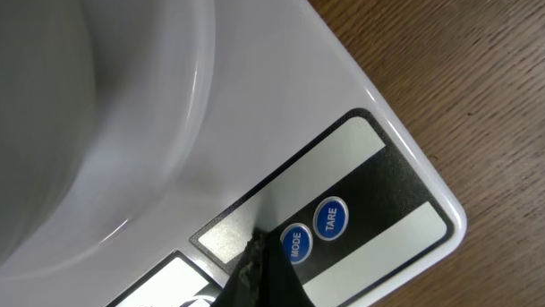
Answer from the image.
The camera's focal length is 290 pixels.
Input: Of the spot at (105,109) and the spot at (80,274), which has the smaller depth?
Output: spot at (105,109)
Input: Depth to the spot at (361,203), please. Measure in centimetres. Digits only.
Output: 9.1
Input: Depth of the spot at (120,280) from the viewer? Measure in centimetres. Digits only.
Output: 9.9
